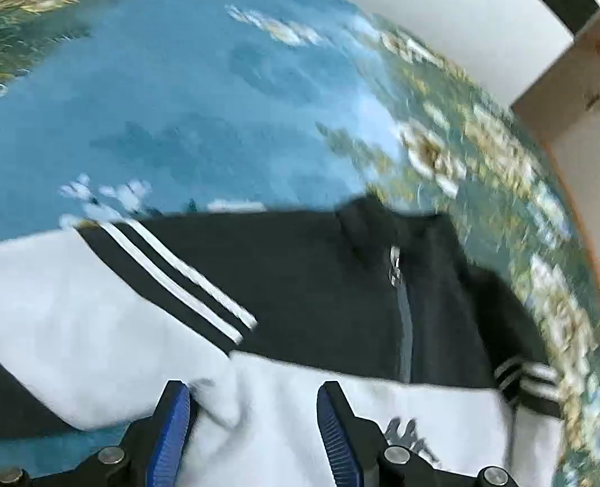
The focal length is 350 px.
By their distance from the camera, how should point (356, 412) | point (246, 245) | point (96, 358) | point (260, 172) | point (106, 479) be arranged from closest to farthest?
point (106, 479)
point (96, 358)
point (356, 412)
point (246, 245)
point (260, 172)

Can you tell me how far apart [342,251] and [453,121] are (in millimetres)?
584

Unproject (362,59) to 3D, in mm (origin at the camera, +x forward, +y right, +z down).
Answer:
(680, 147, -407)

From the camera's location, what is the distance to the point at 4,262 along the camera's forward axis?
0.195 m

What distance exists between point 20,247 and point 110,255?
0.078m

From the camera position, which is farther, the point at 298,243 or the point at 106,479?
the point at 298,243

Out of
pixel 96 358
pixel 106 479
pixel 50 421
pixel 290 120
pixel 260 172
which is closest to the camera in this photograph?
pixel 106 479

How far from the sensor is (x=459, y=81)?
99.1 cm

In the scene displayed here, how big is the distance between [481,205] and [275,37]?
0.476 m

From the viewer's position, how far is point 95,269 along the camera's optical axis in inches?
9.03

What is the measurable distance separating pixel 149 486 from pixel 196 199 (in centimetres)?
28.2

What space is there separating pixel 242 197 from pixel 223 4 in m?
0.552

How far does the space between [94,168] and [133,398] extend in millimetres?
222

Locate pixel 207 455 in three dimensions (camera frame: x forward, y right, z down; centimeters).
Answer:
(18.7, -5.7, 13.6)

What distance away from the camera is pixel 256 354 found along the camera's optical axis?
24.3cm

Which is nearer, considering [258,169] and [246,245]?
[246,245]

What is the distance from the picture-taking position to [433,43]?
1.329 m

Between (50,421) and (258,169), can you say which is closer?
(50,421)

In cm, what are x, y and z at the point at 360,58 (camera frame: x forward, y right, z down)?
(67.6, 14.2, -40.6)

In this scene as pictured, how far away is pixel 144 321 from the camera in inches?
8.88

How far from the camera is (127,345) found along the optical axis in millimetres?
209

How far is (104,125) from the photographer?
0.319 metres

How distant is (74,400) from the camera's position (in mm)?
170
